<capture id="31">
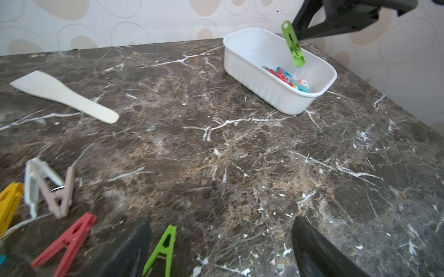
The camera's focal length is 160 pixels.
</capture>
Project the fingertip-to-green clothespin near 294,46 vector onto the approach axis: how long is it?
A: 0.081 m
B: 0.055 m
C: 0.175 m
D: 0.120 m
C
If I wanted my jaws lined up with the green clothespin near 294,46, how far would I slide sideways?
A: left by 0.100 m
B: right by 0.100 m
B
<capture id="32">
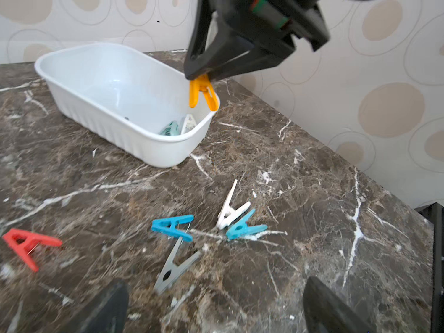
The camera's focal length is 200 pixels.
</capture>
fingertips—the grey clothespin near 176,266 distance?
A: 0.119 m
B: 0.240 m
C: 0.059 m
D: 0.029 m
A
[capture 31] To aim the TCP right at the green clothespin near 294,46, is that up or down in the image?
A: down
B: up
B
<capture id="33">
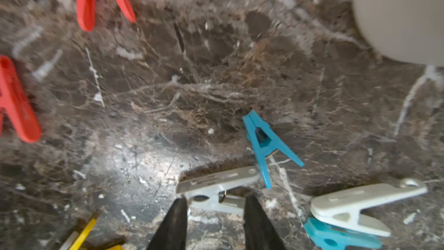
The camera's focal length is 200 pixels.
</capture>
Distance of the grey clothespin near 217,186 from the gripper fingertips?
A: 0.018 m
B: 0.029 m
B
